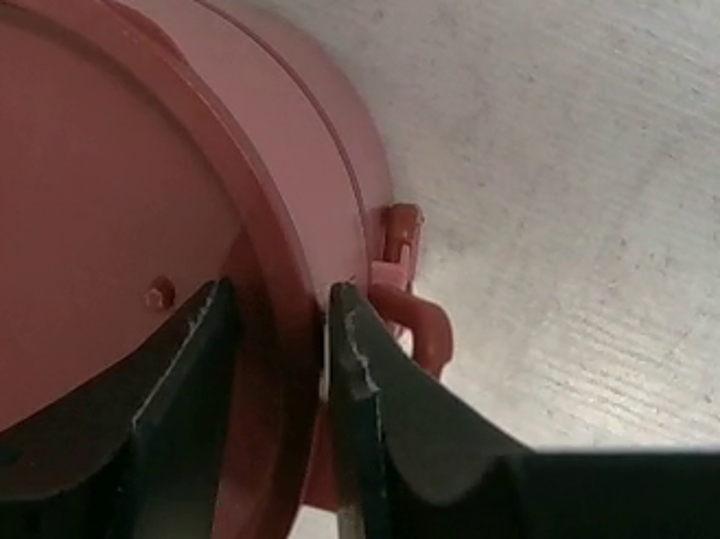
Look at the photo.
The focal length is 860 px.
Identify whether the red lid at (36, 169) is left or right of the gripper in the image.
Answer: Going by the photo, left.
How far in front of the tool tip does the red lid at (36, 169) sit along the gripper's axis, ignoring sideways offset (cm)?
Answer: Approximately 1.8 centimetres.
